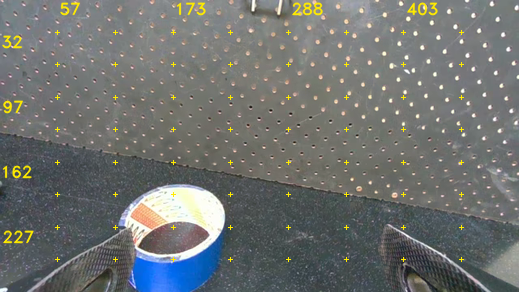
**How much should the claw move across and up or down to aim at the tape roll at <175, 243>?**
left 8.7 centimetres / down 14.0 centimetres

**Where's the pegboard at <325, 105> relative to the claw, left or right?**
right

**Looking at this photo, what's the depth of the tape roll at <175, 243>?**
approx. 27.2 centimetres

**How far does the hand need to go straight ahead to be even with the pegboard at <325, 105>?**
approx. 23.9 centimetres

